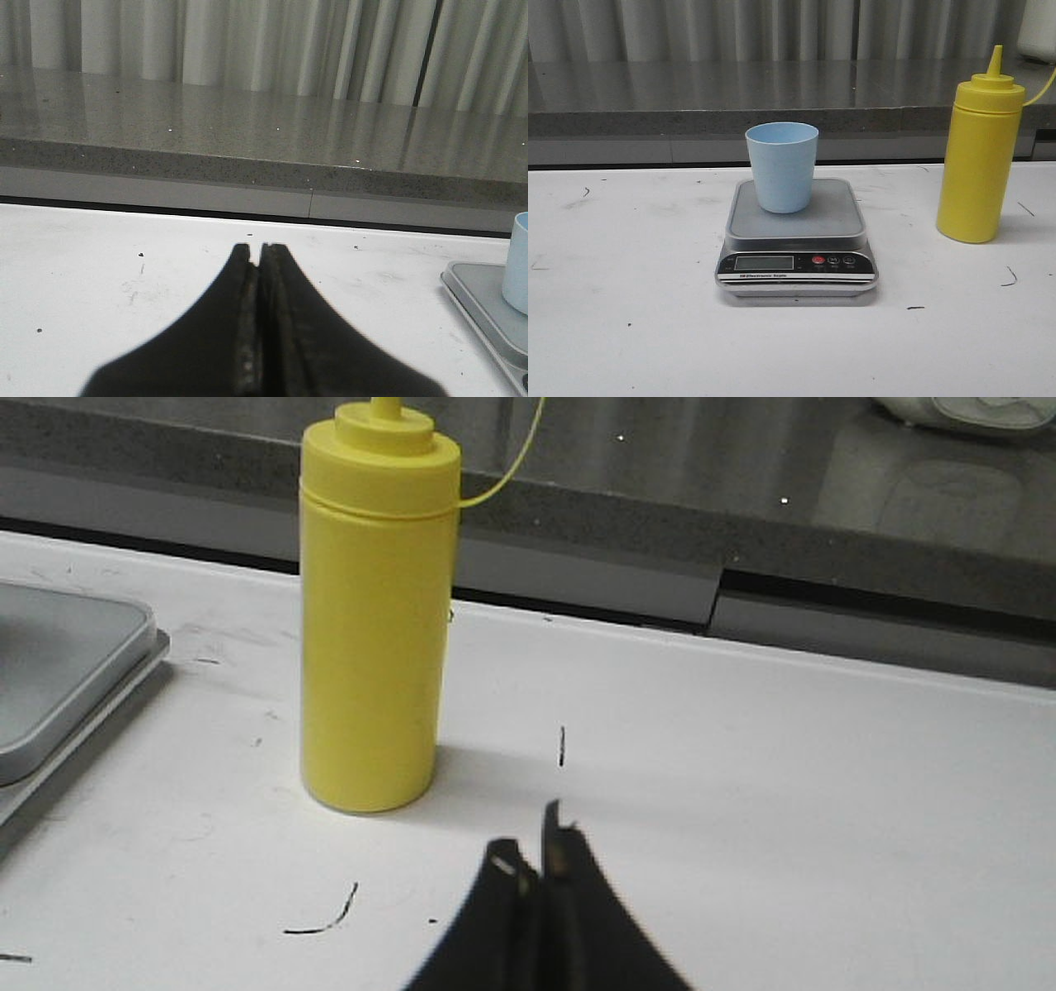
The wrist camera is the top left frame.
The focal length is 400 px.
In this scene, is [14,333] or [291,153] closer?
[14,333]

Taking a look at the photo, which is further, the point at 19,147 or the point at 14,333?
the point at 19,147

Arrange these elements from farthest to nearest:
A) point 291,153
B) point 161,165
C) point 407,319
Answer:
point 291,153 > point 161,165 > point 407,319

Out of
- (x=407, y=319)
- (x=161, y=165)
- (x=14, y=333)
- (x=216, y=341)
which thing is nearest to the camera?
(x=216, y=341)

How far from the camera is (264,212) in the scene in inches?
23.89

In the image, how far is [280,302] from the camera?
0.287 ft

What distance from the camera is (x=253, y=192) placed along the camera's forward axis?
58.9 centimetres

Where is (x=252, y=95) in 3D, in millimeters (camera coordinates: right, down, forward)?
(-33, -225, 1078)

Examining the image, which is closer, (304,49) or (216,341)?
(216,341)

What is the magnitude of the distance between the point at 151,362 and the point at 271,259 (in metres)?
0.05

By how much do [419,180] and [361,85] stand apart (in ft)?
2.14

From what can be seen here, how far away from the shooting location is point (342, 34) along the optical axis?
1.10 metres

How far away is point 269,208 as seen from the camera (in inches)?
23.73

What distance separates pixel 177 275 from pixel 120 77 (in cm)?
81.9

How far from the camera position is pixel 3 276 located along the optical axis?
419 millimetres

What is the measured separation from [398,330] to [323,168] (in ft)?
0.79

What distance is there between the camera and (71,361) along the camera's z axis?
328 mm

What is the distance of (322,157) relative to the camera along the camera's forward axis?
605 mm

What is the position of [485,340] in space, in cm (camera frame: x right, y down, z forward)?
(20.4, 14.7, 37.6)

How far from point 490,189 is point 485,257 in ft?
0.33

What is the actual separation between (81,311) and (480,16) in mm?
1205

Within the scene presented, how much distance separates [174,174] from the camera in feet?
1.87

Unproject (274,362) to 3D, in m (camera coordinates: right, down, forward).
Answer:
(0.002, 0.035, 0.078)
